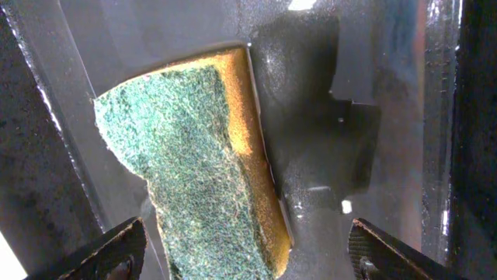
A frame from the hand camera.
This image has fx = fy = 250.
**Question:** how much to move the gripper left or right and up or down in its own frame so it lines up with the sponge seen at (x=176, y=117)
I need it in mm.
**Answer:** left: 23 millimeters and up: 43 millimeters

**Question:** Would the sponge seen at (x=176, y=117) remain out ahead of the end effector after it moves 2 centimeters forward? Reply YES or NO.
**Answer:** NO

